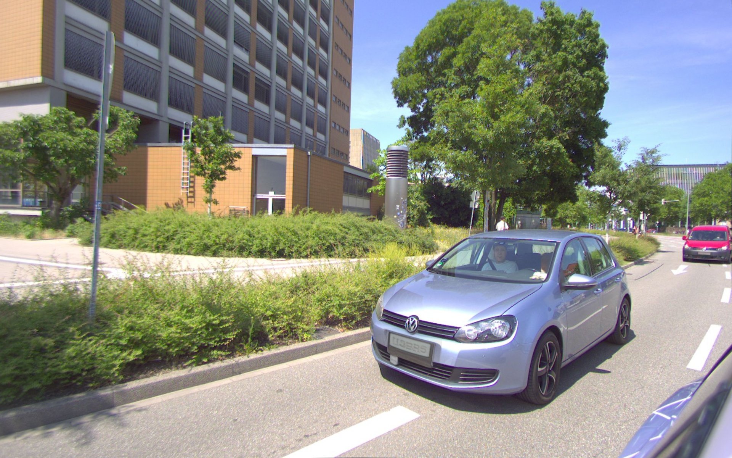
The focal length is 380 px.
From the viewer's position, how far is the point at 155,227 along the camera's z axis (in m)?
13.4

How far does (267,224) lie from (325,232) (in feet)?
6.73

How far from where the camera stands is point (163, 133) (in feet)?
87.4

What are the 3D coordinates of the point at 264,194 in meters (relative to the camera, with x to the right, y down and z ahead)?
(-5.43, -1.61, 21.15)

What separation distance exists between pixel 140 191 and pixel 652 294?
24561 millimetres

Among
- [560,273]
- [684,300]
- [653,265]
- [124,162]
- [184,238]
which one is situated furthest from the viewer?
[124,162]

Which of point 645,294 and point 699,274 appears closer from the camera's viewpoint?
point 645,294

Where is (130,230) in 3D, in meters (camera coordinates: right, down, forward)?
(-8.23, 0.20, 13.49)

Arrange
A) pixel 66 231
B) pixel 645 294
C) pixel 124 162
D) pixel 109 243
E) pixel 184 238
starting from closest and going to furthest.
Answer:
pixel 645 294
pixel 184 238
pixel 109 243
pixel 66 231
pixel 124 162

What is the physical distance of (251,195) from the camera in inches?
833

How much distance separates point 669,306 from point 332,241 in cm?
896

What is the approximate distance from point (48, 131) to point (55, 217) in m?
4.13

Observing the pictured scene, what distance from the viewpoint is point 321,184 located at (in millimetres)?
23509

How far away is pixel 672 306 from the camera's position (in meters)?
7.38

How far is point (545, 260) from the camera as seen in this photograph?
465 centimetres

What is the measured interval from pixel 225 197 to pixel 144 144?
620 centimetres

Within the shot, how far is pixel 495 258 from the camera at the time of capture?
531cm

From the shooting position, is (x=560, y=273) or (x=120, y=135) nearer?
(x=560, y=273)

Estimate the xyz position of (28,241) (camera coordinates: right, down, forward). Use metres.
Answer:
(-13.00, 0.64, 14.81)

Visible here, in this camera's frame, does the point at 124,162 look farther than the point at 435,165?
Yes

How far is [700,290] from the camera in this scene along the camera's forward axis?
9.48 m

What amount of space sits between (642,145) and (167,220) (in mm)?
29167

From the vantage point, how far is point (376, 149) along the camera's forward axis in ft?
68.0
